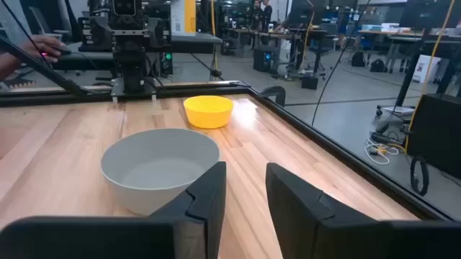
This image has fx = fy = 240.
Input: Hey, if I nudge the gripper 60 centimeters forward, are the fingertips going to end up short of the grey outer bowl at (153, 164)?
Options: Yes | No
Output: No
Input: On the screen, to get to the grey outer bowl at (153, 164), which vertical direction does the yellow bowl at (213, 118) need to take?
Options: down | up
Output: down
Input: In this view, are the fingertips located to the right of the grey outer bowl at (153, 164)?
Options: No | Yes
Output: Yes
